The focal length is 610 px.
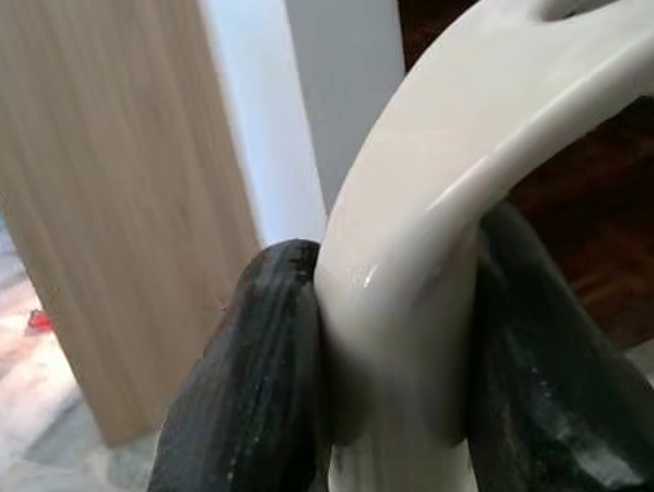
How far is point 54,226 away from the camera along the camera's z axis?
41.37 inches

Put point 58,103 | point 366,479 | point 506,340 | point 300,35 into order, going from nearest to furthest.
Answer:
point 506,340 < point 366,479 < point 300,35 < point 58,103

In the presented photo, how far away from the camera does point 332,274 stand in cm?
7.0

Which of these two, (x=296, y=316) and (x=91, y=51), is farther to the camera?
(x=91, y=51)

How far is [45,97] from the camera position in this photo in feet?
3.176

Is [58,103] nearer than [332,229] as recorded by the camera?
No

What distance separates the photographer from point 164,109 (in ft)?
3.442

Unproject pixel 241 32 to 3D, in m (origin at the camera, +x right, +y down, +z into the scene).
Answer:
(-0.121, -0.301, 0.836)

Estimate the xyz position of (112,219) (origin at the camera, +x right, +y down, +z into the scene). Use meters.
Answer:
(-0.392, -0.050, 1.086)

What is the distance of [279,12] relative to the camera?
68.4 centimetres

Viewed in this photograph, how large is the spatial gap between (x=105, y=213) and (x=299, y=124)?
50.7cm

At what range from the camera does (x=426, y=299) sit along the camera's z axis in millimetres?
64

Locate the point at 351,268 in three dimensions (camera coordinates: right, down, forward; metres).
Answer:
(0.003, 0.002, 0.067)

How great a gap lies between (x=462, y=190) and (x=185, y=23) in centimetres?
107.3

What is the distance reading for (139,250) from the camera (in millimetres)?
1133

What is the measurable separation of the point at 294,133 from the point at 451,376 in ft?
2.335

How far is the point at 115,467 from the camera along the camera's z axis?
1231 millimetres

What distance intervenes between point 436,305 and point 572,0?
3.8cm

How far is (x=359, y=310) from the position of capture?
0.067 meters

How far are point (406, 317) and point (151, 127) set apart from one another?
1.058 metres

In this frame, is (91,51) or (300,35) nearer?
(300,35)

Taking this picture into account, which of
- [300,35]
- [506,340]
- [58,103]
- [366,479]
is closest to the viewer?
[506,340]

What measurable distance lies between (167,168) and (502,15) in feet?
3.524
